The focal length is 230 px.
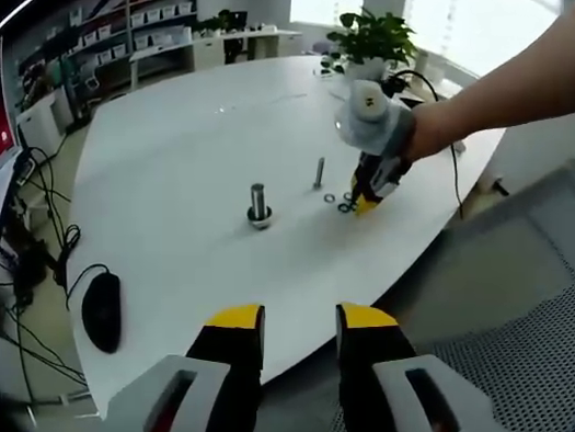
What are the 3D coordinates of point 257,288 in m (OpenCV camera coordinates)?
(-0.037, 0.089, 0.274)

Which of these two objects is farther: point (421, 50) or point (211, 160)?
point (421, 50)

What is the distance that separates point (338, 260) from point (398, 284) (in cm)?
9.2

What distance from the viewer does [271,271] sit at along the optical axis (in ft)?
0.952

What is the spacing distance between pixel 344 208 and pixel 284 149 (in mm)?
189

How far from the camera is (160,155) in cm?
45.0

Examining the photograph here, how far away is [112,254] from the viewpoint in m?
0.285

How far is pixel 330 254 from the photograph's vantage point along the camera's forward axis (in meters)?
0.308

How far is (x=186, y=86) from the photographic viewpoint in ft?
2.523

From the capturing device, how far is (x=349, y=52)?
31.16 inches

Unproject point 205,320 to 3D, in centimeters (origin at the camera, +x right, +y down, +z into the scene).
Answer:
(-9.7, 12.4, 24.3)

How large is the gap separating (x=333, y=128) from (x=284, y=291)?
41.9 centimetres

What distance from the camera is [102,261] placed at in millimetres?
275

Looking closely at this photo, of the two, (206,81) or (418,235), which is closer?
(418,235)

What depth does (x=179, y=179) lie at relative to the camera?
398mm

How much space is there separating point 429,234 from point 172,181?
465 mm

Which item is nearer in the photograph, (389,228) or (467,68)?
(389,228)
